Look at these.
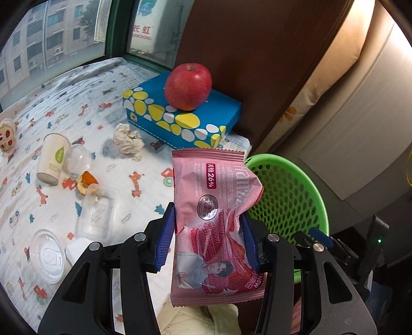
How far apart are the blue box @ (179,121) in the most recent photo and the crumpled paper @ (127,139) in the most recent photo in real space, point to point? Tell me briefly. Around 10.1 cm.
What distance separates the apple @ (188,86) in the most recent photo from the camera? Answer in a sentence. It's about 23.1 cm away.
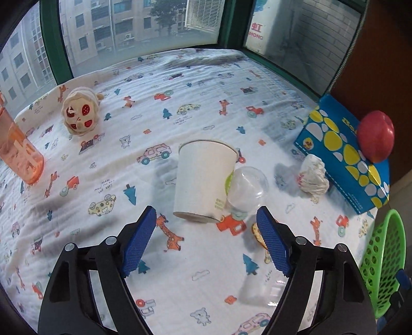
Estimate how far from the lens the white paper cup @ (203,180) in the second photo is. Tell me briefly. 16.2 cm.
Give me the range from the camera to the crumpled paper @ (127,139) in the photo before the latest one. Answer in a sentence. I'd say 25.8 cm.
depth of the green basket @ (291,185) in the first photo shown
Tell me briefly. Approximately 36.8 cm.
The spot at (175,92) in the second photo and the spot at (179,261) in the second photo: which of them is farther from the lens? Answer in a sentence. The spot at (175,92) in the second photo is the farther one.
